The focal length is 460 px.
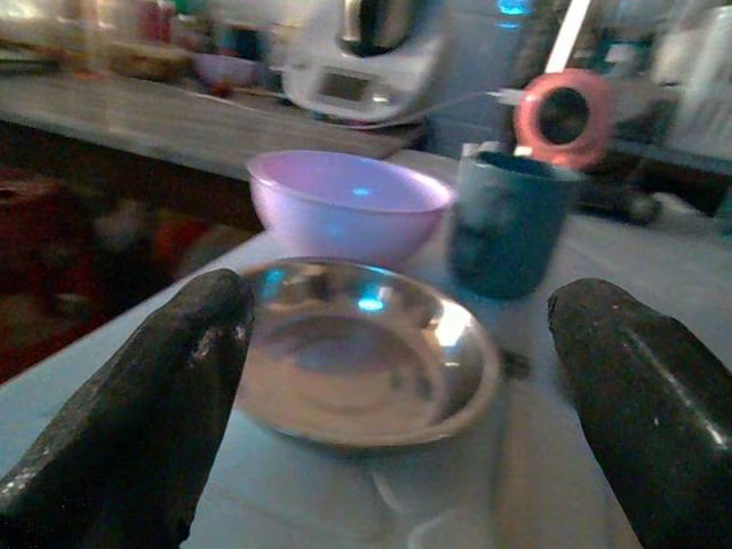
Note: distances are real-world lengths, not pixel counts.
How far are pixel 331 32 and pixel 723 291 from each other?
0.82m

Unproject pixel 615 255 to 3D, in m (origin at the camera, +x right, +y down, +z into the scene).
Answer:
(0.262, -0.013, 0.481)

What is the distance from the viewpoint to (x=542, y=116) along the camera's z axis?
72.3cm

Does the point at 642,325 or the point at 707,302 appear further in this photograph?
the point at 707,302

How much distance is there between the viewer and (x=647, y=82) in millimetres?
759

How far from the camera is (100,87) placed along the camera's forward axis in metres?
0.85

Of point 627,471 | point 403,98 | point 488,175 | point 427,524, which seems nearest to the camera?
point 627,471

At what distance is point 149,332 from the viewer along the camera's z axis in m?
0.07

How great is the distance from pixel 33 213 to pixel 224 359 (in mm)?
1105

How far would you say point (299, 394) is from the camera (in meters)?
0.21

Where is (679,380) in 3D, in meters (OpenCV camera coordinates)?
(0.044, 0.016, 0.064)

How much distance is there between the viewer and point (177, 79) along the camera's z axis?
1.03 metres

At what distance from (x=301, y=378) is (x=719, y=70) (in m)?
0.78

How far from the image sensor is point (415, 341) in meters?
0.26

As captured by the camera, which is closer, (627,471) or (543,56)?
(627,471)

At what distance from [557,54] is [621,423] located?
79.3 centimetres

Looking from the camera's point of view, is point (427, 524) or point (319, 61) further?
point (319, 61)

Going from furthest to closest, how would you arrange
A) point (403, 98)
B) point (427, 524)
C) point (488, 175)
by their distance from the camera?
point (403, 98) > point (488, 175) > point (427, 524)

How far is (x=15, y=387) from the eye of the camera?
192 mm

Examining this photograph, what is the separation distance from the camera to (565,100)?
2.308ft

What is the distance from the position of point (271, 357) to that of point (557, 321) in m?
0.16

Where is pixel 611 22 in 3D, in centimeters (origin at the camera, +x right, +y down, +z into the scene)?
(48.2, -48.2, 89.9)

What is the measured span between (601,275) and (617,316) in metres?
0.39
